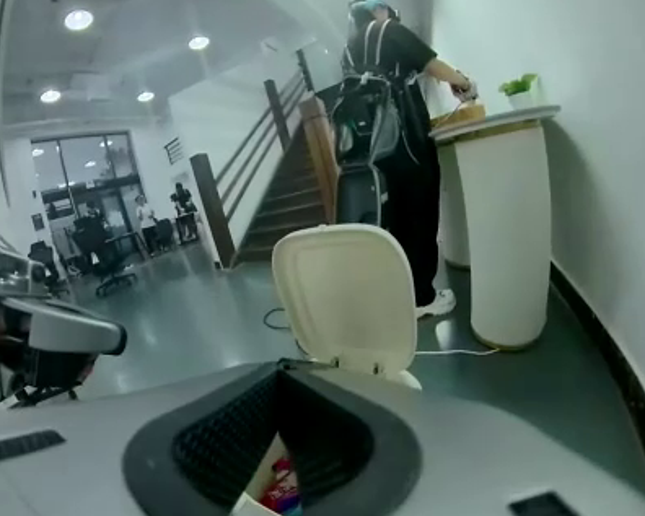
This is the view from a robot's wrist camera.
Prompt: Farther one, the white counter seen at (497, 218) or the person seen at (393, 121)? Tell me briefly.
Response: The person is deeper.

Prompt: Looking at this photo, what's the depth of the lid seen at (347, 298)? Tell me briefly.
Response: It's 347 mm away.

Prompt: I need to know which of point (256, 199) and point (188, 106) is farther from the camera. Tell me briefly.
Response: Point (256, 199) is further away.

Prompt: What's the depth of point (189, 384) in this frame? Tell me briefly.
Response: Close to 75 mm.

